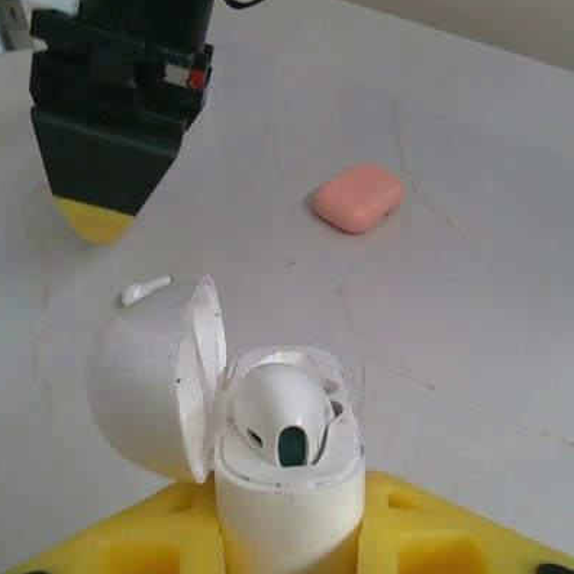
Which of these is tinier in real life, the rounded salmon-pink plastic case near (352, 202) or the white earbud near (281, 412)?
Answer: The white earbud.
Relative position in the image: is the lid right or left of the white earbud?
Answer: Left.
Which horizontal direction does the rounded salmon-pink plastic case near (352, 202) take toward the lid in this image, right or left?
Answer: Left.
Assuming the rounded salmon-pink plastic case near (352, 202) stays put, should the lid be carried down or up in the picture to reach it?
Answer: Up.
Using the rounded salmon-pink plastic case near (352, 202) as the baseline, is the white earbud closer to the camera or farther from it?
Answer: Closer.
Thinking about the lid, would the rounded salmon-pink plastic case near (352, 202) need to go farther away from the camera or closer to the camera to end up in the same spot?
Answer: Closer.
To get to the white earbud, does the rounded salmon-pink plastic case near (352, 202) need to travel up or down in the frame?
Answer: Down.
